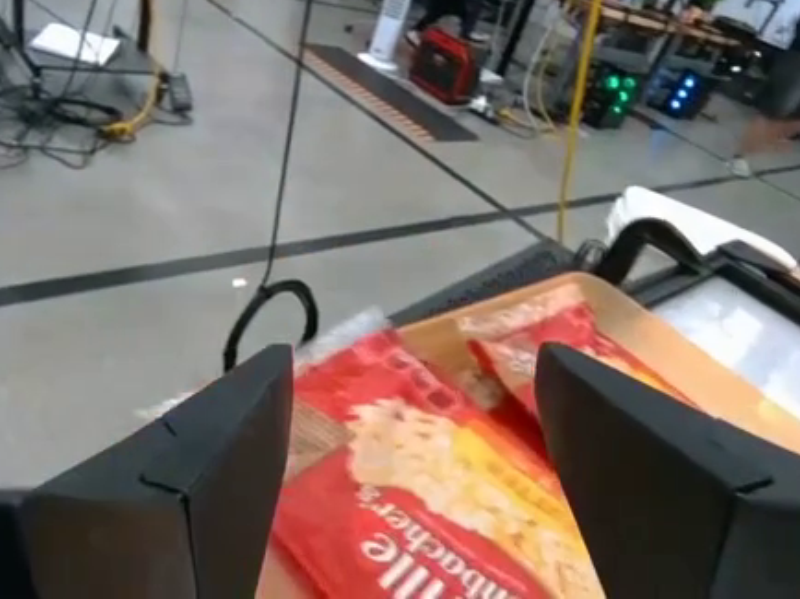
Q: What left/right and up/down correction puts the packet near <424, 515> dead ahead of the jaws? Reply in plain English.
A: Just 0.8 cm right and 6.6 cm down.
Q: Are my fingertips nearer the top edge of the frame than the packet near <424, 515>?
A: Yes.
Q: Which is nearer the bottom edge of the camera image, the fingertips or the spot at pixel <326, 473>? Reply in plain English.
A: The spot at pixel <326, 473> is closer to the bottom edge than the fingertips.
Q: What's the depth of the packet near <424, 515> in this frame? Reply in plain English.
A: Its depth is about 16.8 cm.
